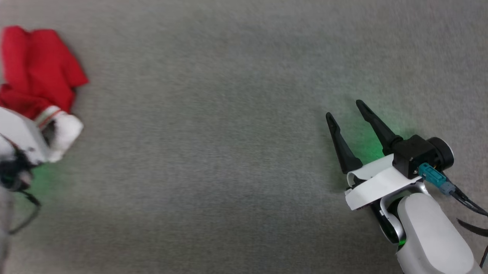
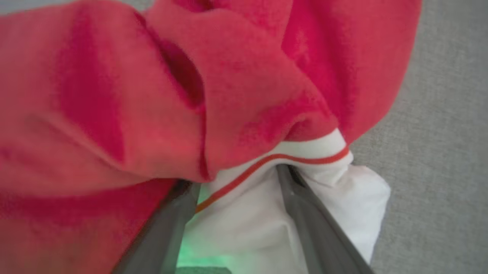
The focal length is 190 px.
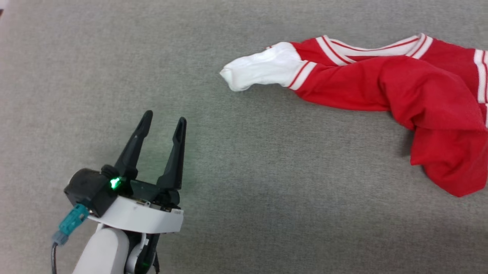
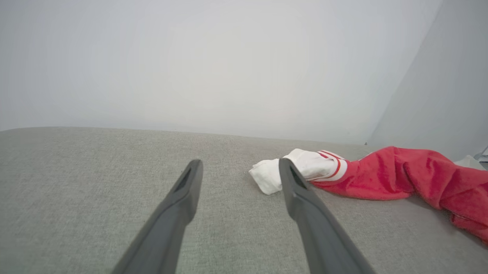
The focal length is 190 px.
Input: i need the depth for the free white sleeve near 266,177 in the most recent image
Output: 23.6 centimetres.
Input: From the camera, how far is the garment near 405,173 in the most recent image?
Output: 27.5 centimetres.
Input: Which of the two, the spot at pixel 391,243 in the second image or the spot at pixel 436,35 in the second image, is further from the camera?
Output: The spot at pixel 436,35 in the second image.
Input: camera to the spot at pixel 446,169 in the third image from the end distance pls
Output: 12.5 centimetres.
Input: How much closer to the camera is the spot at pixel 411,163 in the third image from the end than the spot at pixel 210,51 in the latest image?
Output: 27.6 centimetres.
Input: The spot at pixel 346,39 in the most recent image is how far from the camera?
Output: 46.3 centimetres.
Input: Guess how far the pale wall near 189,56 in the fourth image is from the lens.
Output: 39.7 centimetres.
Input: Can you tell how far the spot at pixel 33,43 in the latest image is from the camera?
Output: 32.5 centimetres.
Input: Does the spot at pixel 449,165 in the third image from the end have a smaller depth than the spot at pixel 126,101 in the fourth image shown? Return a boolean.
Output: True
